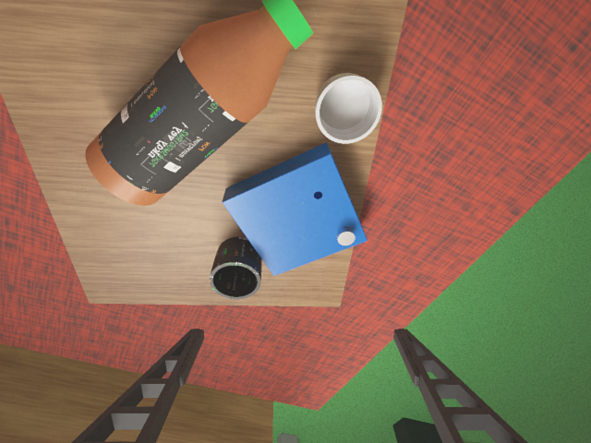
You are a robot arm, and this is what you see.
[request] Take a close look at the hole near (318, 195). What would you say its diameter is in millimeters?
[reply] 7 mm.
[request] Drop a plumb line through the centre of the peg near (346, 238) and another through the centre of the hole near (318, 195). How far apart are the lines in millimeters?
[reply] 45 mm.
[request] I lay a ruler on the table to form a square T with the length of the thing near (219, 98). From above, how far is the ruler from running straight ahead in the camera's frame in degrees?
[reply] 39 degrees.
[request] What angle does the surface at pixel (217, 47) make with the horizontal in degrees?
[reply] 40 degrees.
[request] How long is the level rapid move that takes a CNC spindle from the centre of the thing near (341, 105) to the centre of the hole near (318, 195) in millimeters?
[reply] 67 mm.
